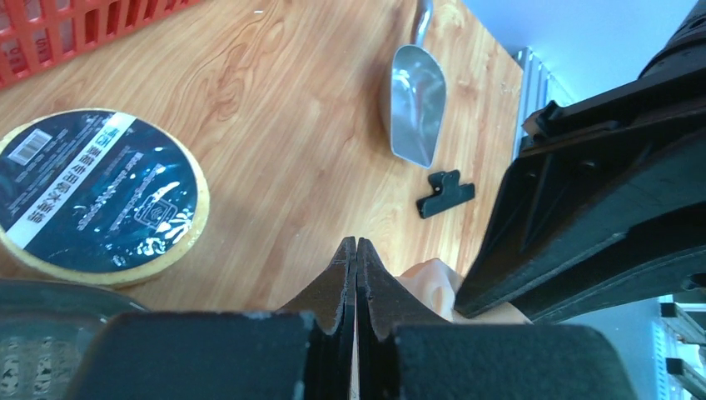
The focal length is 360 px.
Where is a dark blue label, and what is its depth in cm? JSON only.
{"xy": [99, 192], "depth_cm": 19.9}
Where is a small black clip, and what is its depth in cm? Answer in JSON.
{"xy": [452, 195], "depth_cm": 42.2}
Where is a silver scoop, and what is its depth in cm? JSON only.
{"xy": [413, 93], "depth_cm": 42.0}
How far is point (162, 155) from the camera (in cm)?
22.2
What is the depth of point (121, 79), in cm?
25.5
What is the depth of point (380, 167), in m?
0.381
